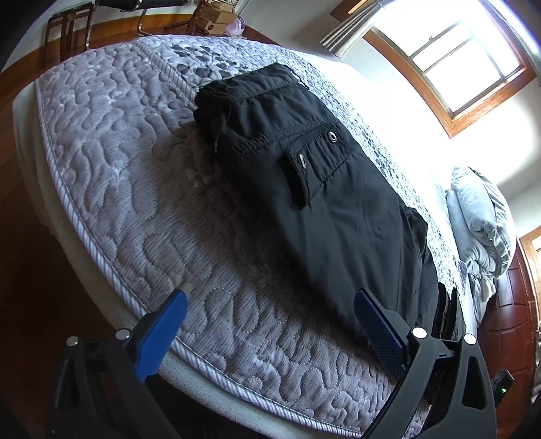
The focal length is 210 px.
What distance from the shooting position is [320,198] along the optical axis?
18.0cm

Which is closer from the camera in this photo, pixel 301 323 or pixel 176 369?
pixel 176 369

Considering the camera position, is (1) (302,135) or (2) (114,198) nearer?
(2) (114,198)

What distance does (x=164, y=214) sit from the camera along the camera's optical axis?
13.6 cm

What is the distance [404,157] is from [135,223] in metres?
1.01

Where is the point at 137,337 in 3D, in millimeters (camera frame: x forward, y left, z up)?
(59, 52, -45)

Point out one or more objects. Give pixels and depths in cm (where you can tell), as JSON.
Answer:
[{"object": "wood-framed window", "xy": [447, 60]}, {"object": "wooden floor", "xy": [29, 257]}, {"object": "grey quilted mattress", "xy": [128, 189], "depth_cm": 12.5}]

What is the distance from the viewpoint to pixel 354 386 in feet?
0.50

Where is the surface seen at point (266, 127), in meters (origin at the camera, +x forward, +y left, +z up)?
(0.146, 0.003, 0.069)

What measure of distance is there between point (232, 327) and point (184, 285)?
0.141ft

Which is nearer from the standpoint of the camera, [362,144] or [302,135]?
[302,135]

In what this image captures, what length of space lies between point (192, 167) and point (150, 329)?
0.13m

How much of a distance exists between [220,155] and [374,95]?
1.43 meters

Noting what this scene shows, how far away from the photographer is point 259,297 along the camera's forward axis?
0.15 meters

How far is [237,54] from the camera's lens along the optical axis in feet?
1.06

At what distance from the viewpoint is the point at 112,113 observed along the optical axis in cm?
13.5

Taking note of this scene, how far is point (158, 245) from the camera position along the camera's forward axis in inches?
4.94

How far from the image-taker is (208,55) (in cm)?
24.8
